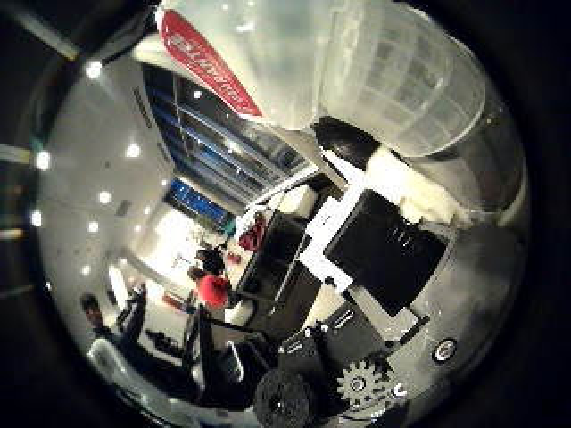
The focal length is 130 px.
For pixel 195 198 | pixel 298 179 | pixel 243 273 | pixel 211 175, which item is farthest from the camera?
pixel 195 198

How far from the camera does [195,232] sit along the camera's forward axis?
17.135 ft

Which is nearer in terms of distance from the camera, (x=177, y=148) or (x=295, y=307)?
(x=295, y=307)

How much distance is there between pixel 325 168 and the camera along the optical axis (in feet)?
4.71

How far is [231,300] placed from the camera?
1526 millimetres

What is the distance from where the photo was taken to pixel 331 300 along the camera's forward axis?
0.39 m

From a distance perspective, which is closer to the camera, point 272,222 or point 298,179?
point 272,222

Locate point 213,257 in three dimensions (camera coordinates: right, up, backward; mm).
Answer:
(-1359, -888, -2295)

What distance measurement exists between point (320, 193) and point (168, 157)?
5.15 meters

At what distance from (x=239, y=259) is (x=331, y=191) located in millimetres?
1436

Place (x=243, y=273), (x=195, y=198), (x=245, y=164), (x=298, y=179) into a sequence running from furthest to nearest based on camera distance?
1. (x=195, y=198)
2. (x=245, y=164)
3. (x=298, y=179)
4. (x=243, y=273)

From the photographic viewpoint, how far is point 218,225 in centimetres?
573.5

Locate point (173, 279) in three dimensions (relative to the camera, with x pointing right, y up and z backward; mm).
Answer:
(-4578, -2817, -4153)

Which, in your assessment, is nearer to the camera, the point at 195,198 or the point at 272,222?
the point at 272,222

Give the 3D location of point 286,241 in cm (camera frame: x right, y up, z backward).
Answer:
(2.3, -49.8, -215.6)

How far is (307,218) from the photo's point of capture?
1.85m

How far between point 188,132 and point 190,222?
3.98 metres

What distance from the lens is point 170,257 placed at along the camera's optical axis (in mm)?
4401

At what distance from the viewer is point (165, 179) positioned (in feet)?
13.58

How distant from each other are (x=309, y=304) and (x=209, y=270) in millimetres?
1917

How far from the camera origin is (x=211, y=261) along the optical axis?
2.23 metres

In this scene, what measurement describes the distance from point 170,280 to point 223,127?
19.663 feet

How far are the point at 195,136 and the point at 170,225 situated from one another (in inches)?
165.04
